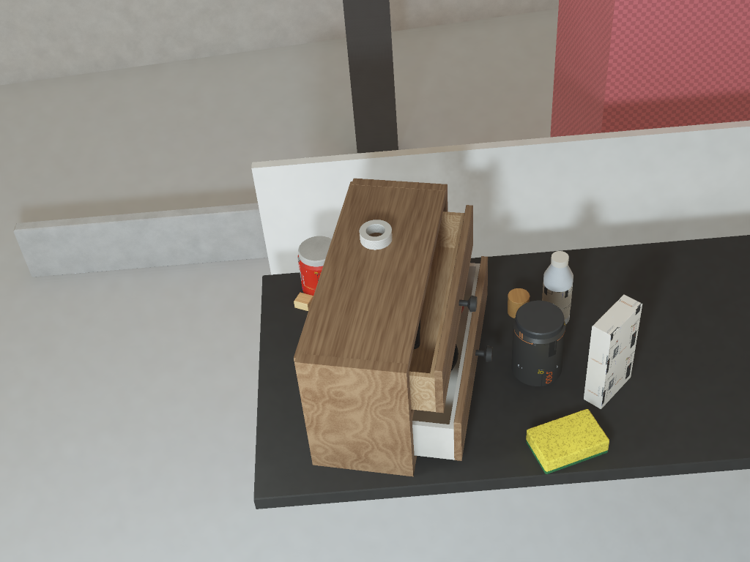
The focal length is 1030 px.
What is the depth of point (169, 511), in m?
2.72
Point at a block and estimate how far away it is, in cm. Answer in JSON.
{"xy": [303, 301], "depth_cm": 193.9}
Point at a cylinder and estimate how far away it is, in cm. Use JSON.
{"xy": [516, 300], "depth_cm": 187.3}
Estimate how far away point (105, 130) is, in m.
4.02
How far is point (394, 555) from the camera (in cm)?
258.3
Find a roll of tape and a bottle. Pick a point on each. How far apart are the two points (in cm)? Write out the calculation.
Roll of tape: at (376, 240), depth: about 167.0 cm
Bottle: at (559, 283), depth: about 180.2 cm
Gap across the image: about 32.8 cm
Depth gap = 180.2 - 167.0 = 13.2 cm
Total distance = sqrt(gap across the image^2 + depth gap^2) = sqrt(32.8^2 + 13.2^2) = 35.4 cm
